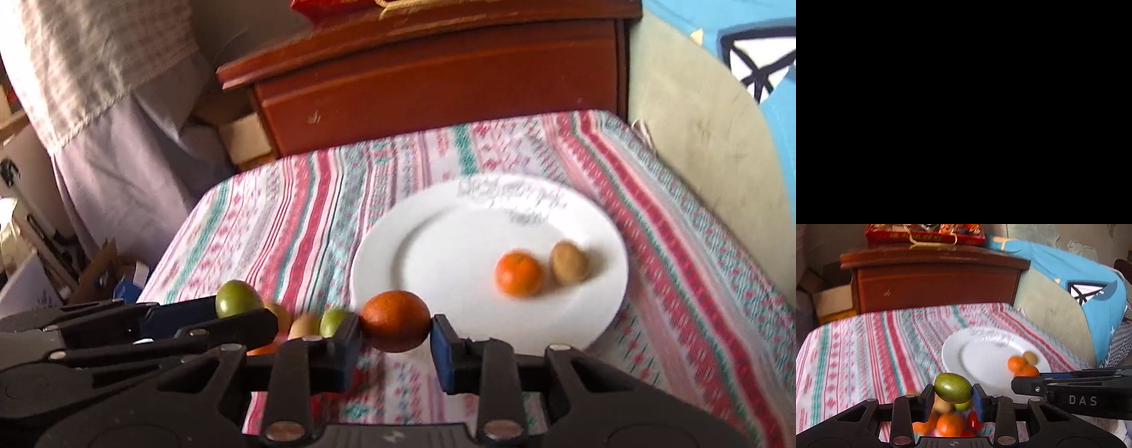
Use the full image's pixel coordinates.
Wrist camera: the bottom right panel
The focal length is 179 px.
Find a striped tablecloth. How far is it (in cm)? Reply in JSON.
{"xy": [863, 352], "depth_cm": 30.1}
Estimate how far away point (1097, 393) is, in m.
0.077
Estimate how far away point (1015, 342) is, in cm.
37.3
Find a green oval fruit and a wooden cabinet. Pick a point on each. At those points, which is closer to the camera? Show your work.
Green oval fruit: at (953, 388), depth ≈ 14.4 cm
Wooden cabinet: at (935, 283), depth ≈ 40.0 cm
Comparison: 14.4 < 40.0
Closer: green oval fruit
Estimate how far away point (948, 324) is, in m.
0.412
